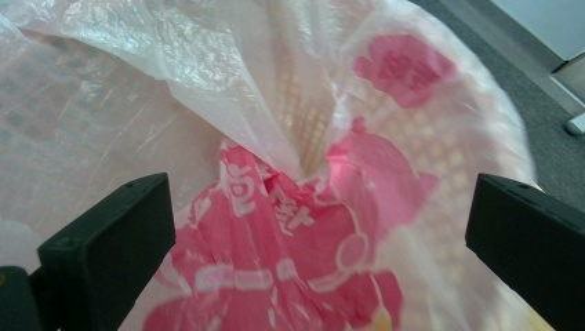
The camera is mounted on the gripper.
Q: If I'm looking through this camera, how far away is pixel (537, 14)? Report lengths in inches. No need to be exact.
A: Approximately 56 in.
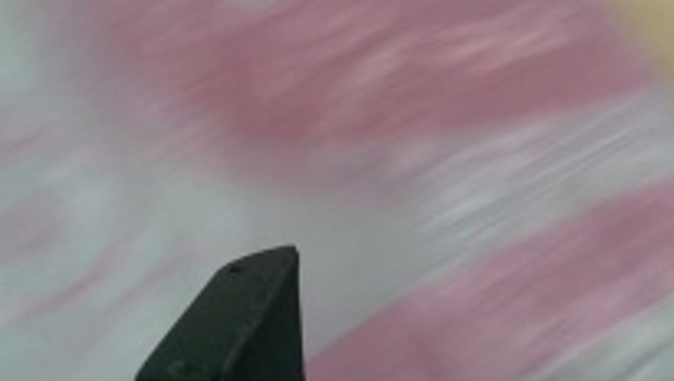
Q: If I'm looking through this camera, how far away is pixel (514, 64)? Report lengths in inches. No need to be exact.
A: Approximately 7 in.
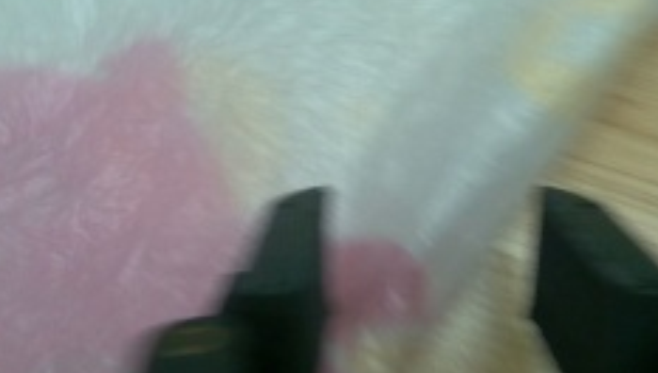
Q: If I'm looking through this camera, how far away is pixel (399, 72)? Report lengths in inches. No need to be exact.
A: Approximately 5 in.
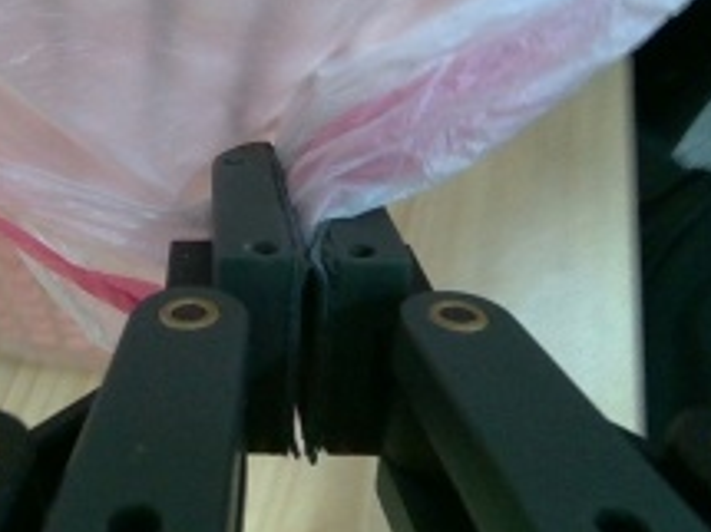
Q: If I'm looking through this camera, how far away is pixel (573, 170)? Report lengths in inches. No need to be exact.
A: Approximately 12 in.
